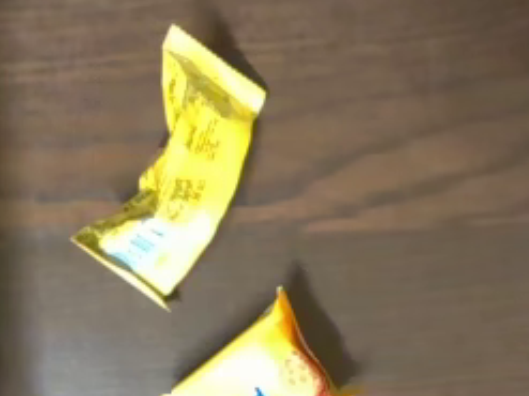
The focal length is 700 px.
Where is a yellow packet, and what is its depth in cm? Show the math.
Pixel: (146, 242)
Opposite edges: (124, 278), (224, 63)
Size in the image = sqrt((224 - 124)**2 + (278 - 63)**2) = 237 px
Actual size ~ 10.5 cm
Distance = focal length * actual size / size in the image = 700 * 10.5 / 237 = 31.0 cm
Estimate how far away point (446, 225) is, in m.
0.319
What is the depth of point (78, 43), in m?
0.329
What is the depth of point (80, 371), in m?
0.329
